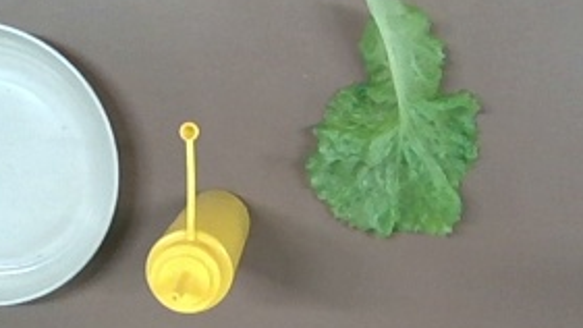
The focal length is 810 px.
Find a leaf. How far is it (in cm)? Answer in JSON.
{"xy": [397, 142], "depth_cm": 54.4}
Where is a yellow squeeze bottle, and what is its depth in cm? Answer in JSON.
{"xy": [196, 258], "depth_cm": 43.0}
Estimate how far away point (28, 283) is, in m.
0.573
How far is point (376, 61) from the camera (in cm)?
54.3
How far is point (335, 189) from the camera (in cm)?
56.5
